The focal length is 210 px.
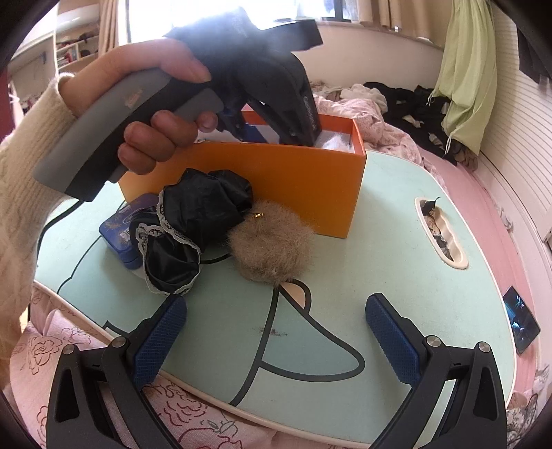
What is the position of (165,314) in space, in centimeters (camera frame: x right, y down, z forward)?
(-5.1, 3.6, 8.3)

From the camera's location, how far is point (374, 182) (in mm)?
227

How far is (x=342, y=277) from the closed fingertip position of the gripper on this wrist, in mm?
42

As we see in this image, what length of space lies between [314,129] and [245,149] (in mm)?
49

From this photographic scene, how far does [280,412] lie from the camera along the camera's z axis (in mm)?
72

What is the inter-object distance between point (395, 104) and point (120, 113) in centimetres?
124.6

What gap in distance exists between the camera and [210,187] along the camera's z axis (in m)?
0.12

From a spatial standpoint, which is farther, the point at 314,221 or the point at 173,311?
the point at 314,221

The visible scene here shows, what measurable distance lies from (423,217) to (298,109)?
0.579 feet

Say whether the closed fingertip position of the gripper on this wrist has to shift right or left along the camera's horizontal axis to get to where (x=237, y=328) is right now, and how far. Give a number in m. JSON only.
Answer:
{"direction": "left", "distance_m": 0.022}

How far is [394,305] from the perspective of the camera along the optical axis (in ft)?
0.37

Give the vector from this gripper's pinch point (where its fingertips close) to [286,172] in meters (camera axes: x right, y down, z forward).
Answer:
(0.005, -0.075, 0.000)

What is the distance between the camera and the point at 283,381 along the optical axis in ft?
0.28

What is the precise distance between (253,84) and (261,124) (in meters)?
0.14

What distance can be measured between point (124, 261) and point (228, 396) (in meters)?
0.12

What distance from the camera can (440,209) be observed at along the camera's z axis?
188mm

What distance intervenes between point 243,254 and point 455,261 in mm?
180

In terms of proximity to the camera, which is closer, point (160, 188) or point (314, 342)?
point (314, 342)

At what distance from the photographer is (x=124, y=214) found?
15.0 centimetres

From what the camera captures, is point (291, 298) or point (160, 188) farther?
point (160, 188)

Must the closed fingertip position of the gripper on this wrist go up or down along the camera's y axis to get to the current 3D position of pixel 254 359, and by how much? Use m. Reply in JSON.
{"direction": "down", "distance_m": 0.026}

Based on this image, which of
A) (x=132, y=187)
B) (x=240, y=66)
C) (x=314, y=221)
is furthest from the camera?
(x=132, y=187)

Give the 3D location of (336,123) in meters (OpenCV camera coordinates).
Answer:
(0.067, -0.124, 0.208)

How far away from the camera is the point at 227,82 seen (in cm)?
9.1

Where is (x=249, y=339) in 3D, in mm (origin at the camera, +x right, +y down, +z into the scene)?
(-14, 54, 101)

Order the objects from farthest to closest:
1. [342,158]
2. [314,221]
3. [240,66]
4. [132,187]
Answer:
[132,187] > [314,221] > [342,158] > [240,66]

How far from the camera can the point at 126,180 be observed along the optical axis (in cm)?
17.5
